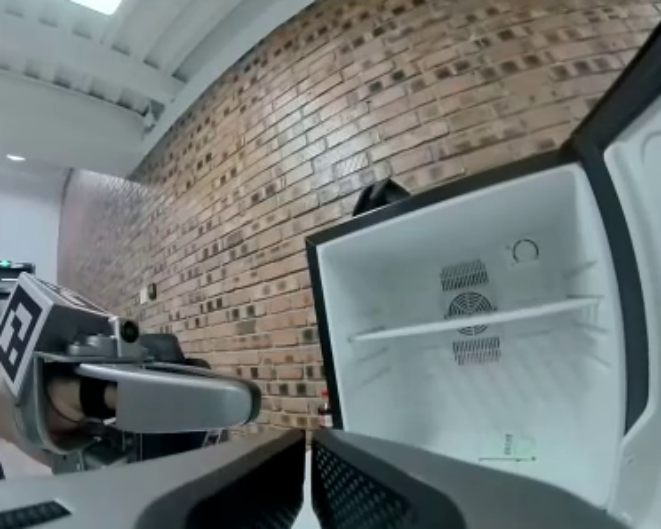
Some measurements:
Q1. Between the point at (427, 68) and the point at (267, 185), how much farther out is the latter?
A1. Seen from the camera, the point at (267, 185) lies further off than the point at (427, 68) by about 10.9 inches.

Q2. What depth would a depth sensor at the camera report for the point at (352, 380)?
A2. Looking through the camera, the point at (352, 380) is about 16.0 inches away.

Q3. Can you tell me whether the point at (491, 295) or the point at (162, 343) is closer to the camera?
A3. For the point at (491, 295) versus the point at (162, 343), closer to the camera is the point at (491, 295).

